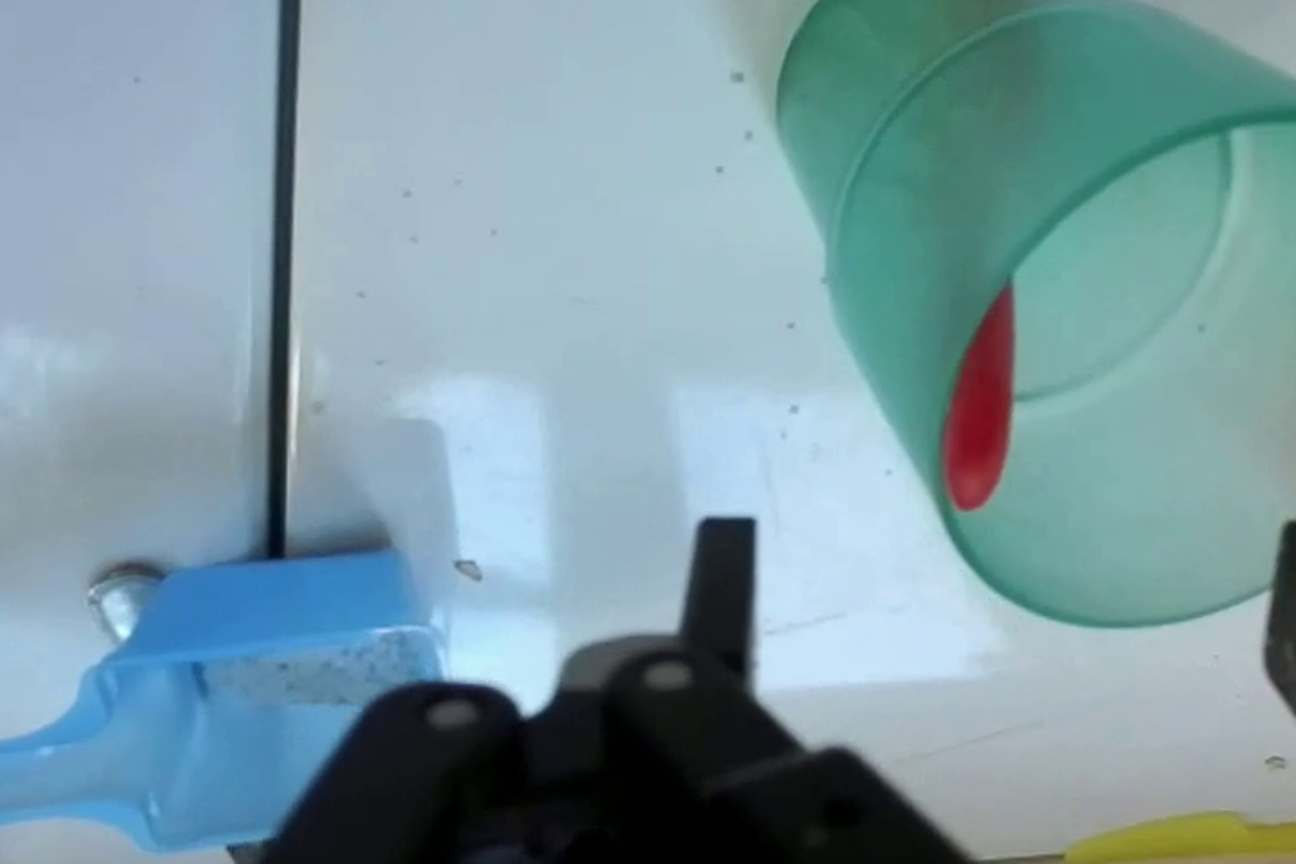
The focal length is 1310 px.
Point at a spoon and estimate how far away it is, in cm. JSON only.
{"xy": [980, 411], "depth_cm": 18.3}
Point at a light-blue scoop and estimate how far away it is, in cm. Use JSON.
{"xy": [209, 747], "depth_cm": 34.3}
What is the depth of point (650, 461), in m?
0.346
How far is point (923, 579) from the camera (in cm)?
39.5
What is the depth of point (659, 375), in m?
0.332
